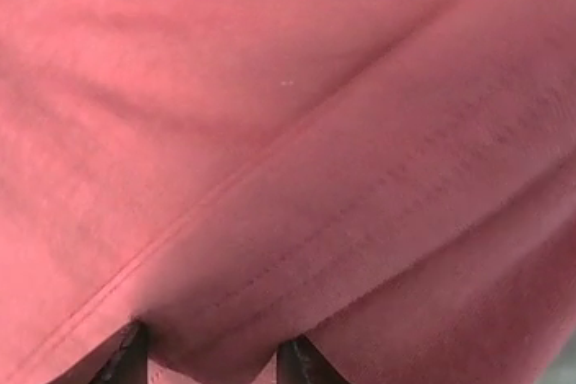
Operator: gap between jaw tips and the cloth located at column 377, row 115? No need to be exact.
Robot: 0.06 m
